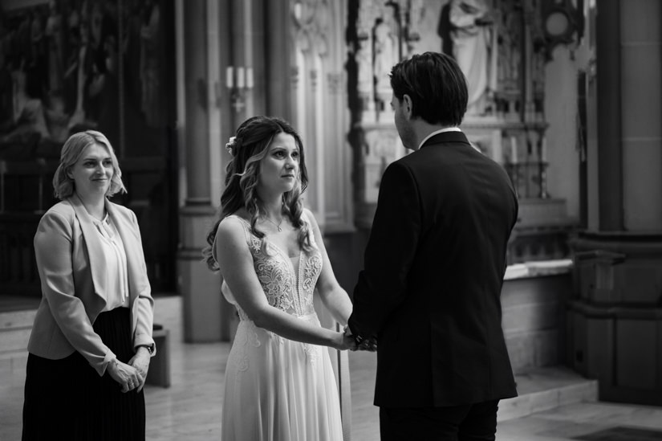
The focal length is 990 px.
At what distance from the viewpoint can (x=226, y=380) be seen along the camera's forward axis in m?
3.40

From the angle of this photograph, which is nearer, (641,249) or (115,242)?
(115,242)

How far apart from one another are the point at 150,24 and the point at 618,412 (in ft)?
22.4

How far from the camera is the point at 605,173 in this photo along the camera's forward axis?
27.1 ft

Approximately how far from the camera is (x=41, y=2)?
11.5 metres

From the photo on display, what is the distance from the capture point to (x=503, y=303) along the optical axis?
329 inches

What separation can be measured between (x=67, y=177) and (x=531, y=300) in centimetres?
554

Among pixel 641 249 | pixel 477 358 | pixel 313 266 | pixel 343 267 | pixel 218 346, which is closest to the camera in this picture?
pixel 477 358

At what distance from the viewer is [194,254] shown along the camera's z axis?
10812 millimetres

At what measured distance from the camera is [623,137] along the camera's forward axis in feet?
26.8

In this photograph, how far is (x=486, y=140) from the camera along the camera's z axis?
45.7ft

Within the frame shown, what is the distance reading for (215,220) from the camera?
340 centimetres

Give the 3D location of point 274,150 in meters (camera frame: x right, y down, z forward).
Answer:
(-0.19, -0.23, 3.31)

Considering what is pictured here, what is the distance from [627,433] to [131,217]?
13.9 feet

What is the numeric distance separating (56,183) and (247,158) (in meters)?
0.93

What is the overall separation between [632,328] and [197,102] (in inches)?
206

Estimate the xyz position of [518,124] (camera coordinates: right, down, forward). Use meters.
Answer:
(2.71, -1.38, 14.26)

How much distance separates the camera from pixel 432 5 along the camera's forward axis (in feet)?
44.9

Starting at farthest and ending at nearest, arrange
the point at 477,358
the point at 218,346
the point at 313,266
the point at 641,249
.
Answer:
the point at 218,346 → the point at 641,249 → the point at 313,266 → the point at 477,358

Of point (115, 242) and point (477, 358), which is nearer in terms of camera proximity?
point (477, 358)

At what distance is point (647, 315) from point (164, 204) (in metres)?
5.83

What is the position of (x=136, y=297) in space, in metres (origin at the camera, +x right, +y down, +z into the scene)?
(-0.76, 0.30, 3.86)
